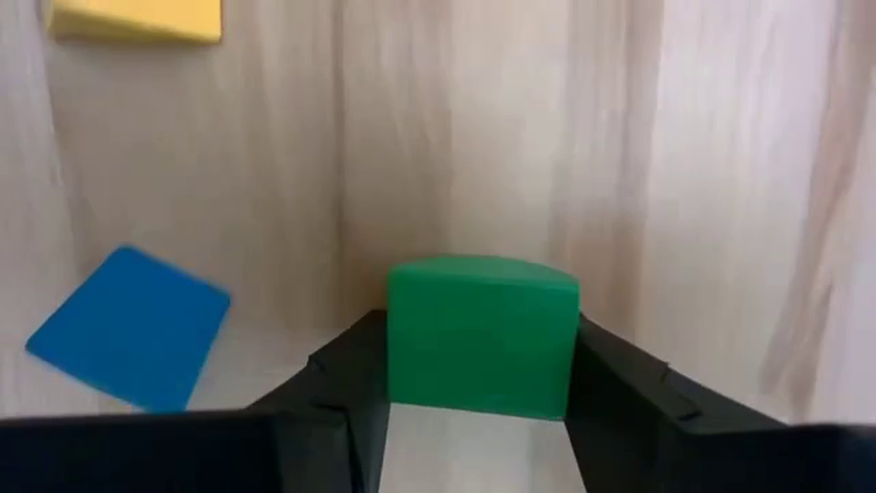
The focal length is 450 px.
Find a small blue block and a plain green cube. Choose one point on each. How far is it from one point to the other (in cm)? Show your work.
Small blue block: at (126, 336), depth ~ 10.0 cm
Plain green cube: at (482, 329), depth ~ 8.4 cm
Offset in the image plane ~ 7.9 cm
Depth offset = 10.0 - 8.4 = 1.6 cm
Distance = sqrt(offset in the image plane**2 + depth offset**2) = sqrt(7.9**2 + 1.6**2) = 8.1 cm
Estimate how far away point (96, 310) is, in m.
0.10
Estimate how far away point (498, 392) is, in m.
0.09
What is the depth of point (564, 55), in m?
0.10
